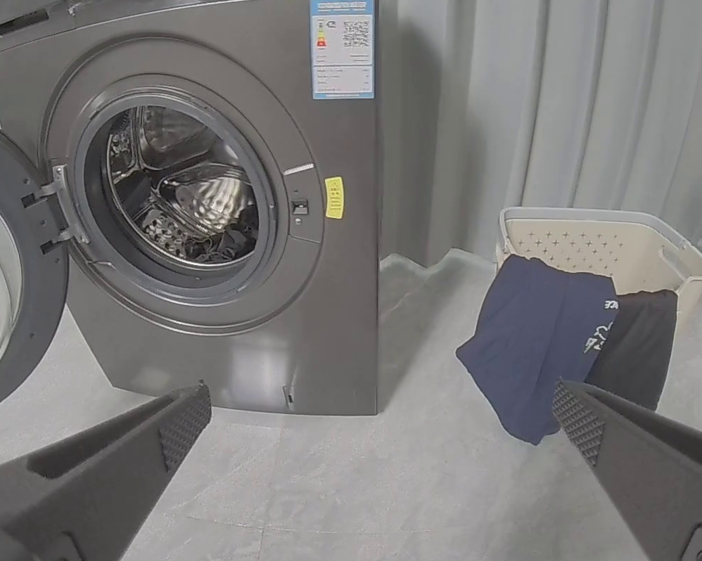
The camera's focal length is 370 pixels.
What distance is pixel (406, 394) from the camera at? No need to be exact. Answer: Somewhere near 0.77 m.
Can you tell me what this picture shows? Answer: A gray front-loading washing machine stands with its door open beside a cream laundry basket with dark clothes draped over its edge, with pale curtains behind and two gripper jaws in the foreground.
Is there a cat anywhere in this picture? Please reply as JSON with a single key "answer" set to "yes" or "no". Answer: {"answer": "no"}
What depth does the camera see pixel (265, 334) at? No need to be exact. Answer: Somewhere near 0.59 m.
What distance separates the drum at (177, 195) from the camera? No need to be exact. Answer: The camera is 0.80 m from the drum at (177, 195).
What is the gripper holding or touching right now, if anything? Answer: Nothing; its jaws are empty
